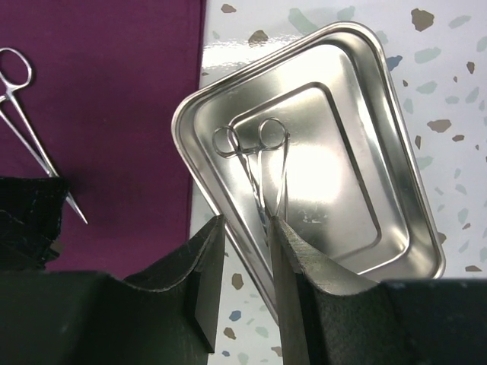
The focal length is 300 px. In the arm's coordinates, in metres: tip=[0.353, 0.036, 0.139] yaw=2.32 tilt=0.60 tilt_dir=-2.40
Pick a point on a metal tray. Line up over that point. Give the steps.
Metal tray: at (359, 207)
Spot straight below the gripper: (247, 168)
Error right in the image ≈ 0.107 m
Error up in the image ≈ -0.039 m
Image right, in the arm's axes = (cos(yaw), sin(yaw)) = (cos(2.32), sin(2.32)) = (-0.681, 0.732)
Image up, in the arm's axes = (-sin(yaw), cos(yaw)) = (-0.732, -0.681)
Move = error right * image right + error up * image up = 0.107 * (-0.681, 0.732) + (-0.039) * (-0.732, -0.681) = (-0.044, 0.105) m
New position = tip + move = (0.353, 0.036) + (-0.044, 0.105) = (0.309, 0.141) m
Distance to move = sqrt((-0.044)^2 + 0.105^2) = 0.114 m
Lined up already (within 0.02 m)? 0.114 >= 0.02, so no
